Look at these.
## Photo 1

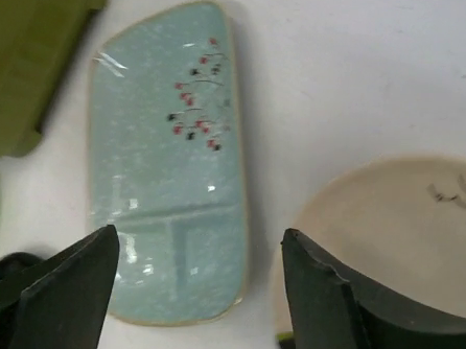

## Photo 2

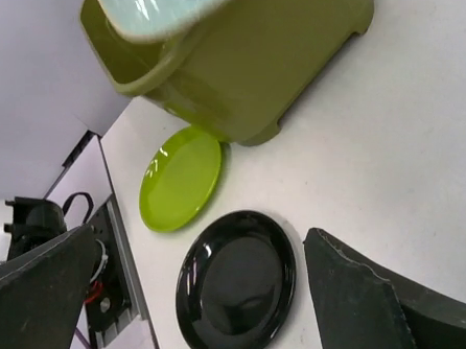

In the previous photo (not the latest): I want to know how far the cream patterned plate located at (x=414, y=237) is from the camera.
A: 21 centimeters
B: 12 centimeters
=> A
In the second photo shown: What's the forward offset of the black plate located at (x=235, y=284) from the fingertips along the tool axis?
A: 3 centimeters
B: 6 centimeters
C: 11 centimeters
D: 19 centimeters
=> C
